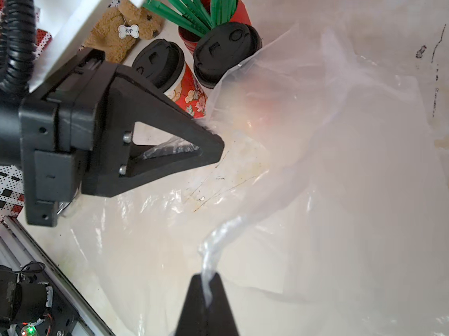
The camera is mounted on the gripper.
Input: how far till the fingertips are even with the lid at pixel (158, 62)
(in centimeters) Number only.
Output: 31.2
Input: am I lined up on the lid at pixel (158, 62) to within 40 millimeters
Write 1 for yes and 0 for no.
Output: 0
